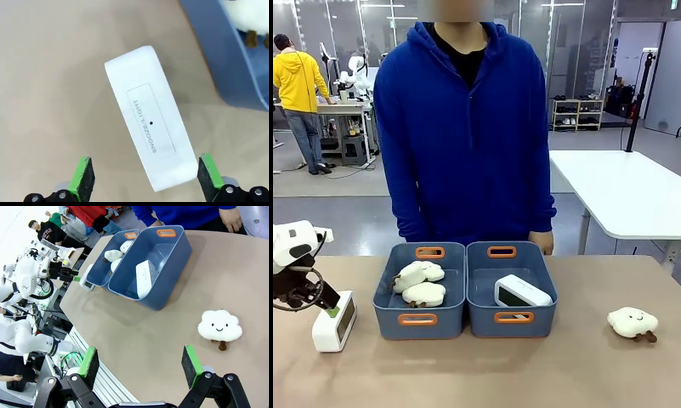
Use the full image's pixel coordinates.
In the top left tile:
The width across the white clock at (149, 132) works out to 4.6 centimetres.
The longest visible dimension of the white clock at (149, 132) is 12.9 centimetres.
